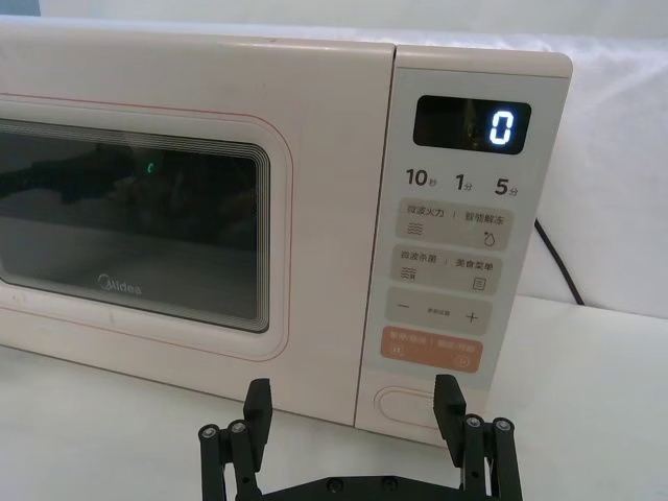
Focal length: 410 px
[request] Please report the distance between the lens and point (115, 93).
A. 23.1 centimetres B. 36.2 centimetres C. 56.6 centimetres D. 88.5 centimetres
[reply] A.
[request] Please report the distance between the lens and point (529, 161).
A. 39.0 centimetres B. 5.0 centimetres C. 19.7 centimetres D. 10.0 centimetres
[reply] C.
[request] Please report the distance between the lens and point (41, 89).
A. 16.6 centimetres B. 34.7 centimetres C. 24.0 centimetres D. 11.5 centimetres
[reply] C.
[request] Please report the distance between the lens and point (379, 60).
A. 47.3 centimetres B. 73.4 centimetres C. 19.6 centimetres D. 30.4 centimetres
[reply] C.
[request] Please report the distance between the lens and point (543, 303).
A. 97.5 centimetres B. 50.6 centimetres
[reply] B.
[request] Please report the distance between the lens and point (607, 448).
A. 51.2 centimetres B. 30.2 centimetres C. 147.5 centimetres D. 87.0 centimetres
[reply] B.
